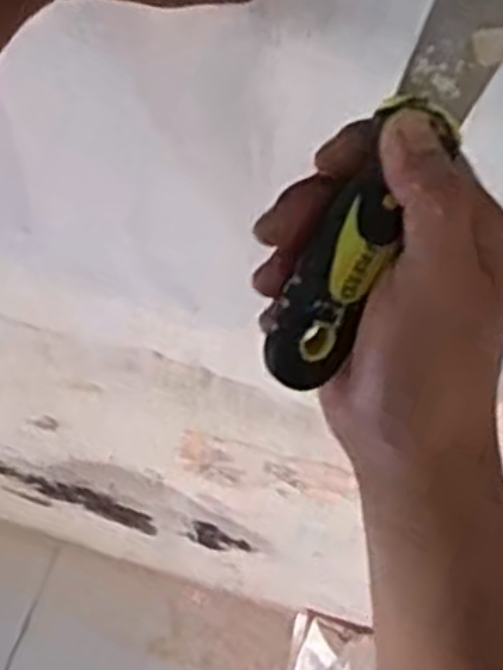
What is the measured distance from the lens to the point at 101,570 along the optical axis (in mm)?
1486

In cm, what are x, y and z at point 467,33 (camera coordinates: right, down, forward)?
(7.5, -10.5, 31.7)

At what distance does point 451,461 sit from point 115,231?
376mm

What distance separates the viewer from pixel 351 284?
32.4cm

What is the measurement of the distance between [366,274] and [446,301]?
1.14 inches

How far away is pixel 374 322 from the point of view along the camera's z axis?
1.052 ft

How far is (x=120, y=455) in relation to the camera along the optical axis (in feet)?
3.502

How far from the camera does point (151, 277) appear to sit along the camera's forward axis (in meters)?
0.698

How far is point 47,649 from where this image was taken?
1470mm

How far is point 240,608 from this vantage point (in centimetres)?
144.5

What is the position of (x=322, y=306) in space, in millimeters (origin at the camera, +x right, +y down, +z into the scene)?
(25, -10, 329)

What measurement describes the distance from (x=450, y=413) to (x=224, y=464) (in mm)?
646

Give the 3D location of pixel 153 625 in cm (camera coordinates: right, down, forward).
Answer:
(-14.4, 43.0, 146.5)

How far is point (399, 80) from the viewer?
32.0 cm

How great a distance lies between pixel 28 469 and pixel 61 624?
1.197 feet

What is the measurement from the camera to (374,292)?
32.0cm
